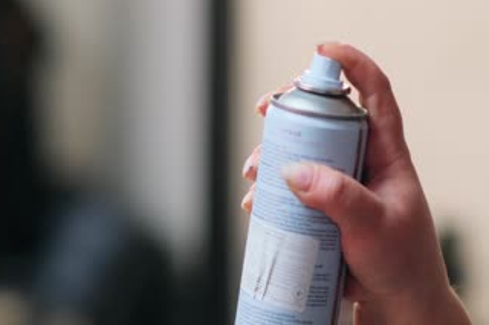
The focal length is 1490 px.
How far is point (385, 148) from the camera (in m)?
0.89
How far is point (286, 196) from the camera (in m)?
0.85
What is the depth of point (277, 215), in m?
0.86
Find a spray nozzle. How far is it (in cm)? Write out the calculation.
Pixel: (323, 77)
Opposite edges: (304, 72), (343, 83)
Apparent span = sqrt((343 - 304)**2 + (83 - 72)**2) = 41 px
Physical span ~ 2.3 cm
Distance = focal length * physical span / apparent span = 1490 * 2.3 / 41 = 83.6 cm
